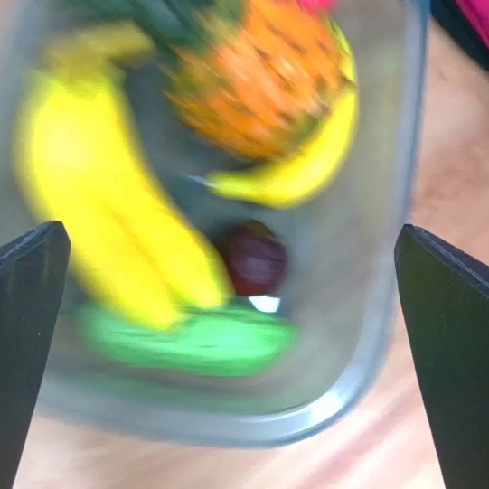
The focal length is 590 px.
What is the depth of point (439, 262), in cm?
12.0
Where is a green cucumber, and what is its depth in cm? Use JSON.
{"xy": [228, 343], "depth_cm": 33.0}
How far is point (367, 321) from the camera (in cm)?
41.2
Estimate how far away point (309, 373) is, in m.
0.40
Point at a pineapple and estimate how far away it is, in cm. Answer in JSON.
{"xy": [248, 44], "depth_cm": 33.4}
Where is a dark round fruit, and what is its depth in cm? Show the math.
Location: (251, 248)
Edge pixels: (242, 223), (270, 294)
Size in pixels = sqrt((270 - 242)^2 + (294 - 223)^2) = 76 px
True size ≈ 4.8 cm
Distance from the camera = focal length * true size / size in pixels = 590 * 4.8 / 76 = 37.3 cm
